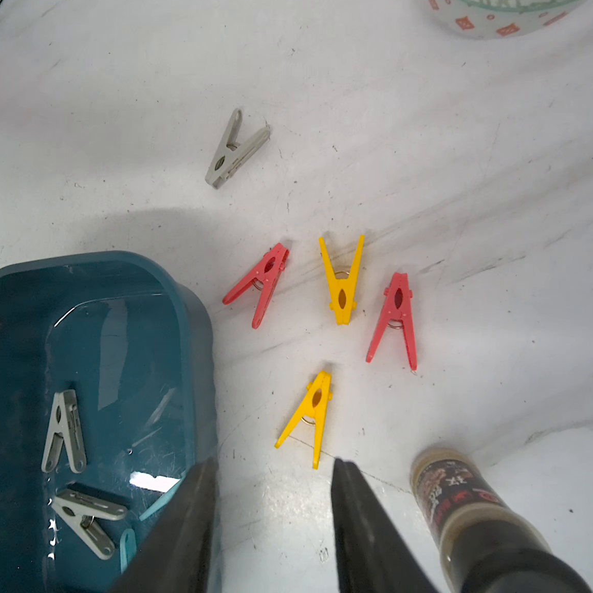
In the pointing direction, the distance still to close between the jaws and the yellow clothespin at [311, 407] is 10 cm.
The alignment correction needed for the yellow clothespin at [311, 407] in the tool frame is 2 cm right and 7 cm down.
